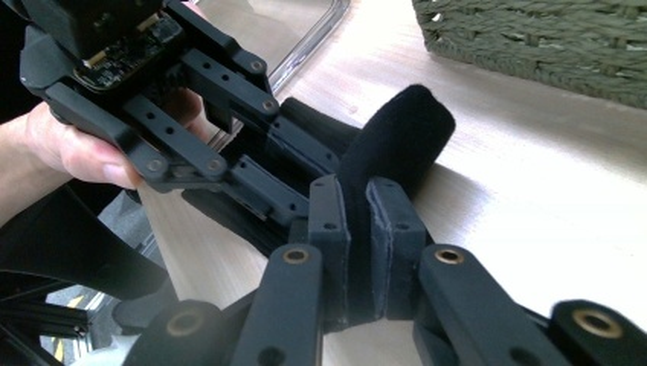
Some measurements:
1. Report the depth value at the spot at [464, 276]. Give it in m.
0.062 metres from the camera.
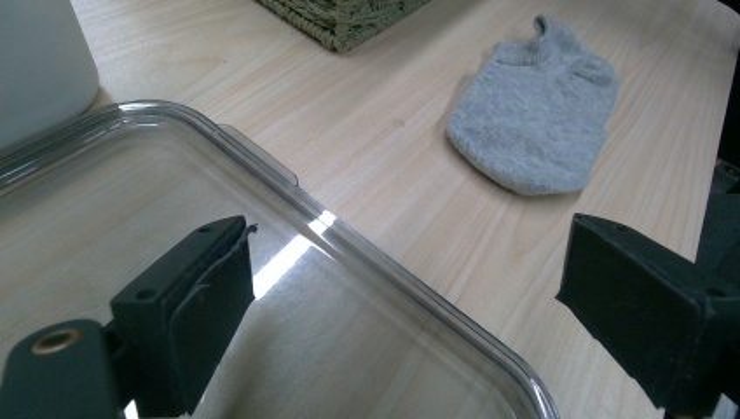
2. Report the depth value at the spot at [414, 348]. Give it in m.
0.127 metres from the camera.
